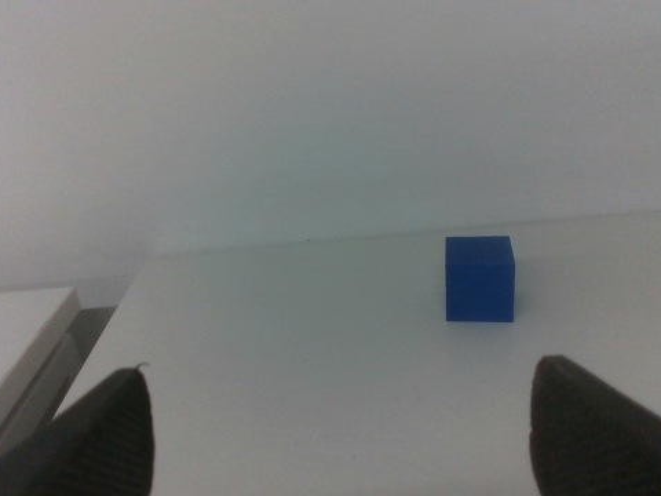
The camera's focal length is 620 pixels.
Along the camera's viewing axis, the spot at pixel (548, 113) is 606 mm out.
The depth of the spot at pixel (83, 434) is 89 mm.
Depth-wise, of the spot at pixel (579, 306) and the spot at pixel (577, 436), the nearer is the spot at pixel (577, 436).
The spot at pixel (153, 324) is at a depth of 545 mm.
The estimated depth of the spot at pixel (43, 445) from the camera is 87 mm.
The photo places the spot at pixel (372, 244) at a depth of 645 mm.
